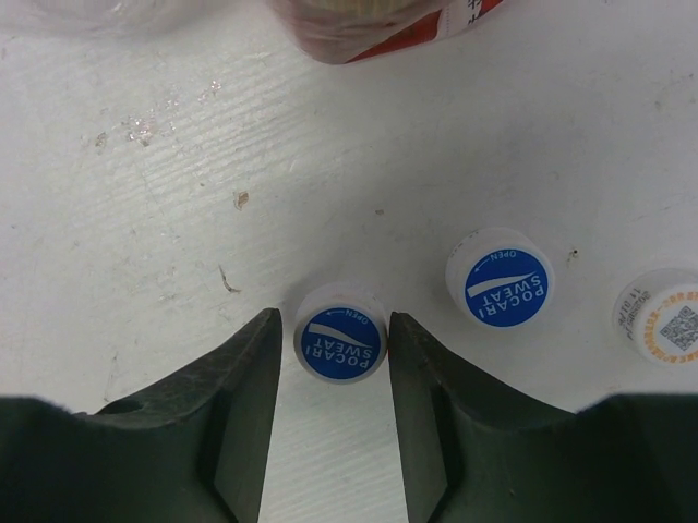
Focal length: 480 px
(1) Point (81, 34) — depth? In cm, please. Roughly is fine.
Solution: 13cm.
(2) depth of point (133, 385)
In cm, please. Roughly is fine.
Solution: 17cm.
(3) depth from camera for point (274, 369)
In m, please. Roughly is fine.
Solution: 0.13m.
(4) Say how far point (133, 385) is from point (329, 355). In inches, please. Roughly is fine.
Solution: 3in.
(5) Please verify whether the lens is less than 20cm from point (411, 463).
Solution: Yes.
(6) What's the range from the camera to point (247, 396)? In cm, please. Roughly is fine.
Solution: 9cm.
